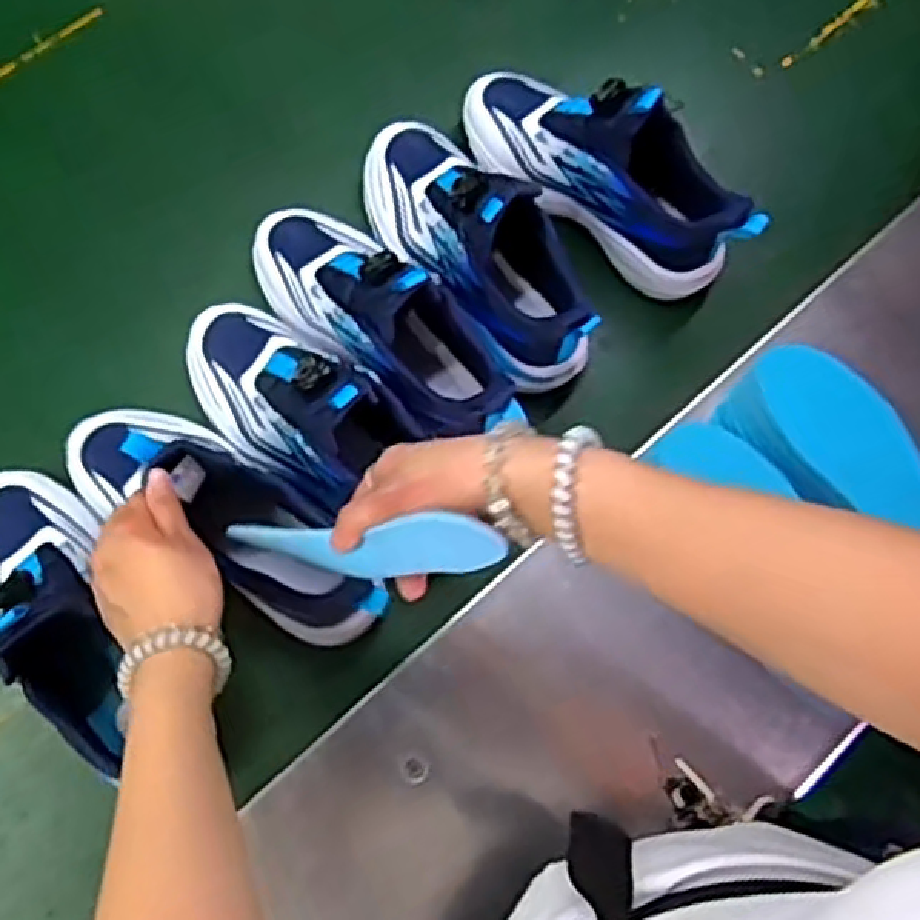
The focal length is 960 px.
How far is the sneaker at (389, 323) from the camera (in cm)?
71.8
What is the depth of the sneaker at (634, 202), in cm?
73.0
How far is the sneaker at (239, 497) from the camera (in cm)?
63.8
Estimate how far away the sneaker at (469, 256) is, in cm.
71.1
